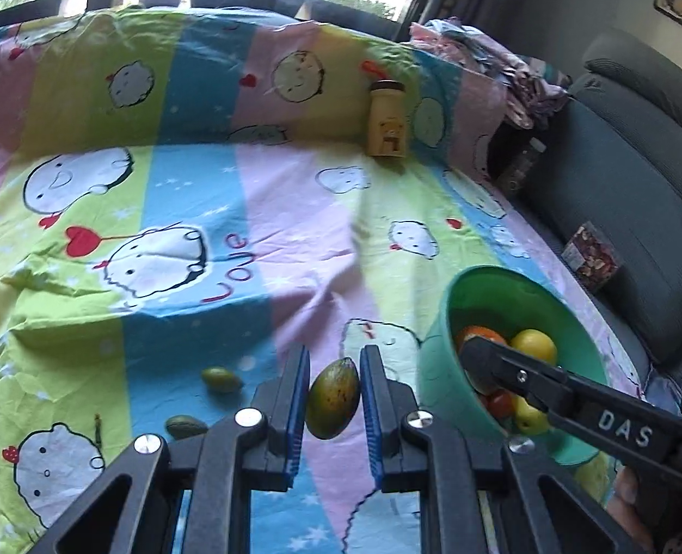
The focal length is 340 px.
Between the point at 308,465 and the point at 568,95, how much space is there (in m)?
1.047

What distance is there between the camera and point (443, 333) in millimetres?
222

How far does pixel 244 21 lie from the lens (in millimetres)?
426

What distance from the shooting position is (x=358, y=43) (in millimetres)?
505

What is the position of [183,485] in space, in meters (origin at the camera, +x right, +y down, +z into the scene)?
(-0.037, 0.050, 0.062)

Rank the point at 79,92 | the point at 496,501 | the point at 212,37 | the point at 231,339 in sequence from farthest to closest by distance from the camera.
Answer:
the point at 212,37 → the point at 79,92 → the point at 231,339 → the point at 496,501

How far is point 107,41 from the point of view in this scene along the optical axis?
31.9 cm

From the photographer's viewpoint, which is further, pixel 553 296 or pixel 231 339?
pixel 553 296

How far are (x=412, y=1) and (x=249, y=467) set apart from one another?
1.609 m

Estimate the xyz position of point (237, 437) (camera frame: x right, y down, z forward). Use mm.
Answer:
(-25, 38, 71)

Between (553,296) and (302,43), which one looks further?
(302,43)

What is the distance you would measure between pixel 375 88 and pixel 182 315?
0.490 m

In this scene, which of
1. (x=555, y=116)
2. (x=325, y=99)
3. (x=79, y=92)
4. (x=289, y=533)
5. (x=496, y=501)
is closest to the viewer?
(x=496, y=501)

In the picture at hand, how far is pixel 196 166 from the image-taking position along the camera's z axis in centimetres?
39.4

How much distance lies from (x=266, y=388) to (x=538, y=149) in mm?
791

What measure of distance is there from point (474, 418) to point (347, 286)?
0.167 metres

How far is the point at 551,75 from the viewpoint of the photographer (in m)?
0.764

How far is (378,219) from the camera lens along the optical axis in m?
0.425

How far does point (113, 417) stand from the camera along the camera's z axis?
0.593 feet

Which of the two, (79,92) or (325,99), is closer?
(79,92)

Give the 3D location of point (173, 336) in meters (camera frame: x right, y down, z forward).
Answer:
(-0.123, 0.044, 0.222)

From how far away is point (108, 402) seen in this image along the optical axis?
0.185 m

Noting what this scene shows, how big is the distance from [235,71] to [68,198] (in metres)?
0.315
